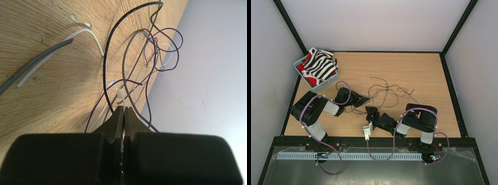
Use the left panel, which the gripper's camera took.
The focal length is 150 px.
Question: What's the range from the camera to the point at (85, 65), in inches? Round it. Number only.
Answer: 5

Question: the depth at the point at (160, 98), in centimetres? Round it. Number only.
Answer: 77

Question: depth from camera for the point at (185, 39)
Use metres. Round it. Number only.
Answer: 0.69

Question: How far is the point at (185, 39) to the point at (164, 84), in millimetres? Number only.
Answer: 227

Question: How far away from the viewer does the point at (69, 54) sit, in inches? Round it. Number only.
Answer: 4

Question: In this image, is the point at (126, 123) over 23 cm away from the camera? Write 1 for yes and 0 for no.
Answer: 0

